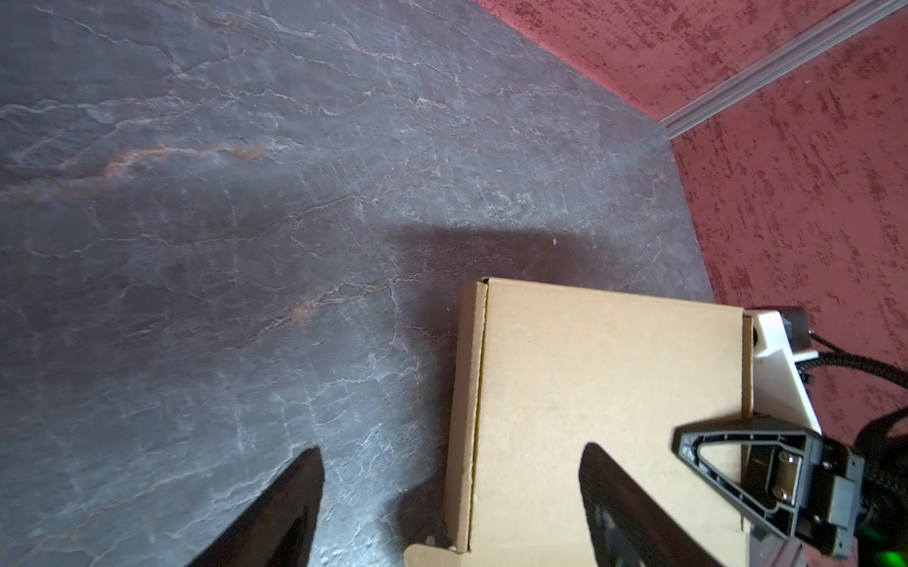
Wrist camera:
Relative to the gripper, the box at [581, 367] is on the right.
Only counting the approach direction, the box at [581, 367] is forward of the fingertip plane by 9.2 cm.
